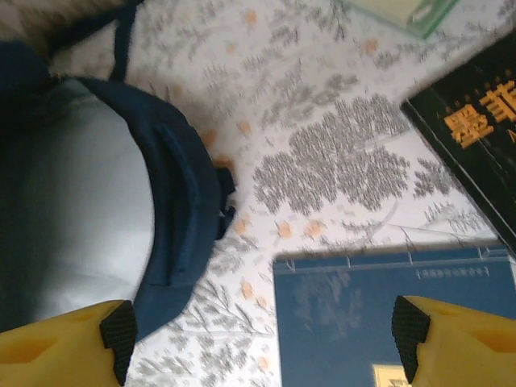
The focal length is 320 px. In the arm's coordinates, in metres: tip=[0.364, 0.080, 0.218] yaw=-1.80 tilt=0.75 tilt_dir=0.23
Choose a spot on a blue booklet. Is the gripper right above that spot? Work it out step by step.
Blue booklet: pixel (334, 301)
Going straight down, the gripper lands at: (347, 279)
Error right in the picture ≈ -0.012 m
Error up in the picture ≈ -0.019 m
Picture right, in the arm's axes = (cos(yaw), sin(yaw)) = (cos(-1.80), sin(-1.80)) = (-0.227, -0.974)
Picture up, in the arm's axes = (-sin(yaw), cos(yaw)) = (0.974, -0.227)
Move = error right × picture right + error up × picture up = -0.012 × (-0.227, -0.974) + (-0.019) × (0.974, -0.227) = (-0.016, 0.016) m
New position = tip + move = (0.364, 0.080) + (-0.016, 0.016) = (0.348, 0.096) m
Length of the move = √((-0.016)² + 0.016²) = 0.023 m
Lined up (within 0.02 m)? 0.023 ≥ 0.02, so no
